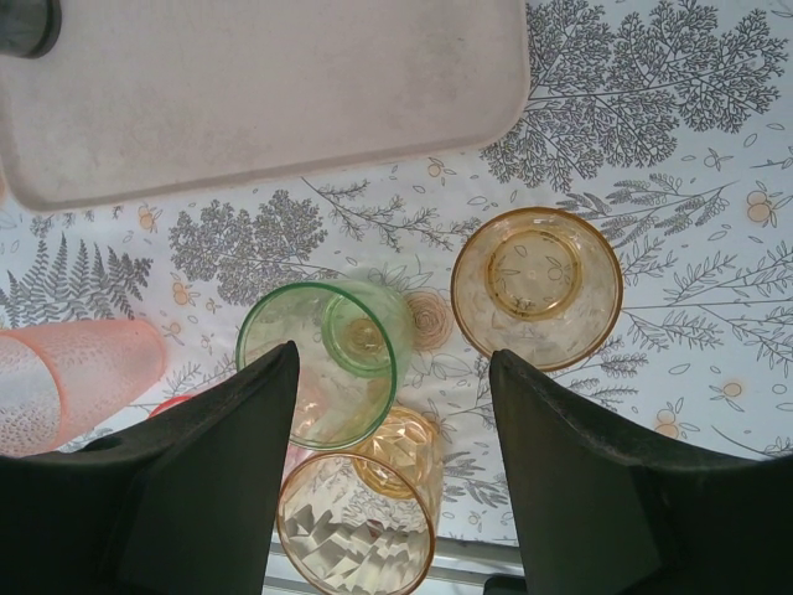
- Is the fingertip distance to the frosted pink tumbler at (70, 374) shorter than 40 centimetres?
1) No 2) Yes
- 2) Yes
- Suppose you drive the end effector forward by 16 centimetres. Would you still come up short of the green plastic tumbler at (351, 327)?
1) Yes 2) No
- 2) No
- how far sideways is the green plastic tumbler at (351, 327) from the tool tip
1) left by 3.0 centimetres 2) right by 3.0 centimetres
- 1) left by 3.0 centimetres
